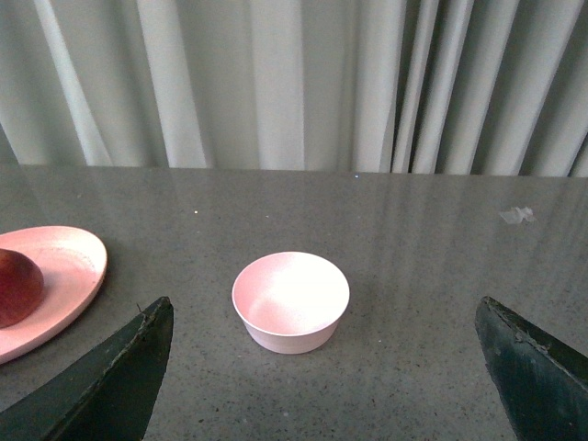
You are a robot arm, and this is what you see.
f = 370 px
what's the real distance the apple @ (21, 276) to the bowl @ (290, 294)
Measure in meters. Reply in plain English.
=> roughly 0.278 metres
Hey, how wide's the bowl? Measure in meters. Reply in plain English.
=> My estimate is 0.112 metres.
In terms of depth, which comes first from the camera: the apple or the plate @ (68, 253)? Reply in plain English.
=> Pretty sure it's the apple.
